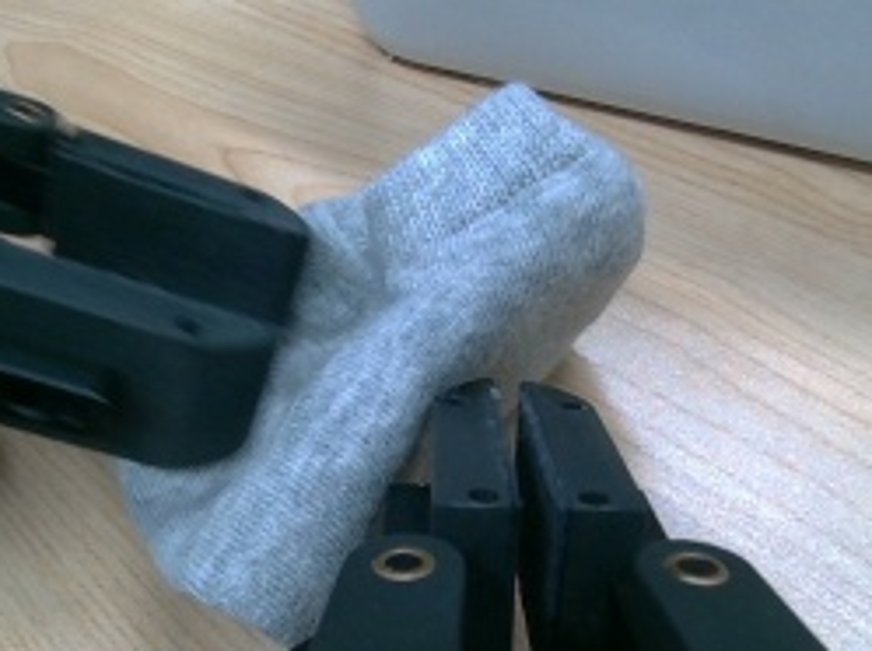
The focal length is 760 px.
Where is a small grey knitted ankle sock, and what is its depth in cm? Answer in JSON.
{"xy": [474, 257], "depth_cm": 8.7}
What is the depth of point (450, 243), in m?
0.088
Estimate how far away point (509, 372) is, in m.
0.099
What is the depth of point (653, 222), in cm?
15.9
